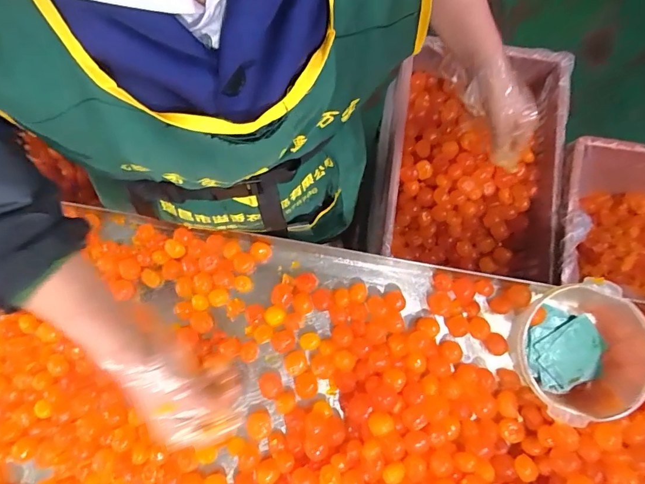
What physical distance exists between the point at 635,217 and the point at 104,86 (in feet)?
3.186

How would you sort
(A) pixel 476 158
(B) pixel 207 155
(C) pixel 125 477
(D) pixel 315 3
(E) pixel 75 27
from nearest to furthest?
(E) pixel 75 27 < (D) pixel 315 3 < (B) pixel 207 155 < (C) pixel 125 477 < (A) pixel 476 158

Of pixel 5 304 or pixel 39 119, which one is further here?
pixel 5 304

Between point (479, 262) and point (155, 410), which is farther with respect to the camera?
point (479, 262)

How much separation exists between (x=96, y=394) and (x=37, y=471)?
13.1 centimetres

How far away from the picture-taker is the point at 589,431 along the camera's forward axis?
0.497 meters

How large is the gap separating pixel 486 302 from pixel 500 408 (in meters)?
0.140

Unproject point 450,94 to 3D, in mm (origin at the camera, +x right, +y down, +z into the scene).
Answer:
(257, -297, 835)

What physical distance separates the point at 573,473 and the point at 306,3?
22.17 inches

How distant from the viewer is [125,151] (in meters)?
0.279

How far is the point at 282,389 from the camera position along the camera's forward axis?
0.556 meters

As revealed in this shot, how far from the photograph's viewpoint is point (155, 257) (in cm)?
57.1

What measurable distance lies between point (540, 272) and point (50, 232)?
2.386 feet

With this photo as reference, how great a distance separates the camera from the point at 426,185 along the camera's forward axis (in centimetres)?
76.1

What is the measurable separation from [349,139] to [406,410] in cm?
34.7

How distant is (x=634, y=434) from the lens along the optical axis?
48.7 centimetres

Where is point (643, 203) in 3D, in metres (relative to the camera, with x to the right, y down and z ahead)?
(0.641, -0.077, 0.834)

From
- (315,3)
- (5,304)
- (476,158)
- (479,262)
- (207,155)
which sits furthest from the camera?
(479,262)

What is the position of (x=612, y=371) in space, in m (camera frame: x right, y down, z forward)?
(0.381, 0.170, 0.548)

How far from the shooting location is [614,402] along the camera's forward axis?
497 millimetres

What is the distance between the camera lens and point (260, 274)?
1.915ft

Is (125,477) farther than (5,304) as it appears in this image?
Yes

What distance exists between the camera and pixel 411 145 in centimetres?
77.2
